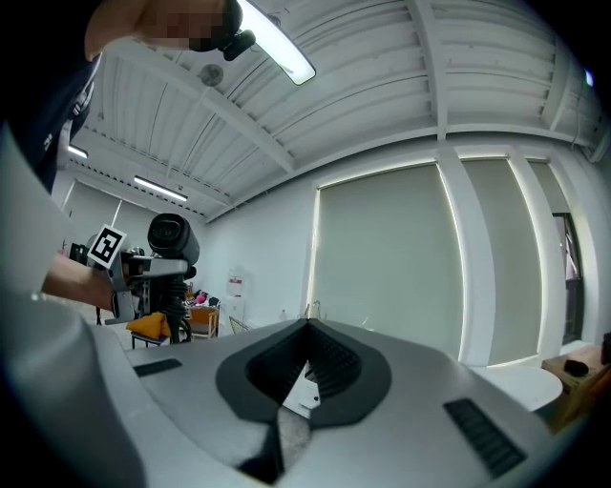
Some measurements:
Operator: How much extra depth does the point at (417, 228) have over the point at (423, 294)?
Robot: 0.18 m
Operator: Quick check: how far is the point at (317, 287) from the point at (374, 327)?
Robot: 0.77 m
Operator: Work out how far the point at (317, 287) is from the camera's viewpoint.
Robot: 1.68 m
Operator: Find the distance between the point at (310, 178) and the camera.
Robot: 2.01 m
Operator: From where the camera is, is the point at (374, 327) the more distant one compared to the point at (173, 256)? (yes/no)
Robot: yes
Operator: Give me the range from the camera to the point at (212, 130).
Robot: 1.40 m
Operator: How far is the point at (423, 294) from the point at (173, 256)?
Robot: 1.61 m
